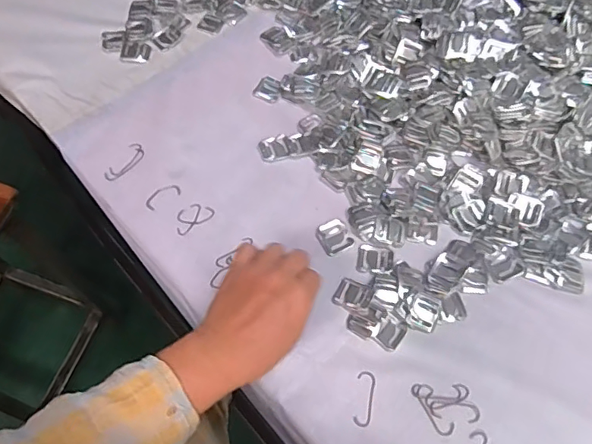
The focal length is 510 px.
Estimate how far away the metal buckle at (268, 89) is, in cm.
60.6
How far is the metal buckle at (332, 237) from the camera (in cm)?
52.2
